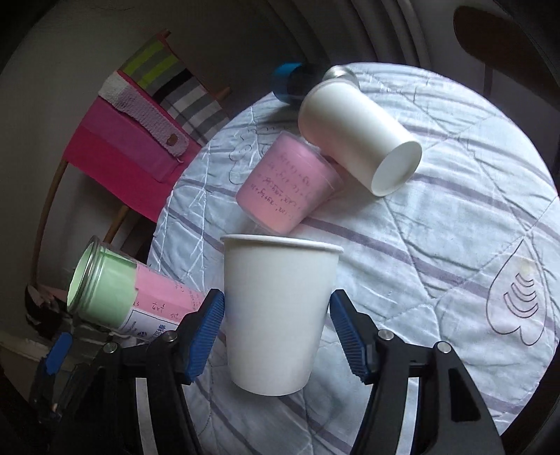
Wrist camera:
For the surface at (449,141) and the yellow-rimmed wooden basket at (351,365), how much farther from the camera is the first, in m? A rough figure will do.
Not in the image
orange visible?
No
How far into the scene is the surface at (426,107), counting from the camera, in m? A rough figure will do.
Around 0.15 m
Seen from the camera, which is farther off, the surface at (380,127) or the surface at (243,190)?
The surface at (243,190)
Depth-wise, which is further back, the surface at (202,73) or the white paper cup at (280,312)?
The surface at (202,73)
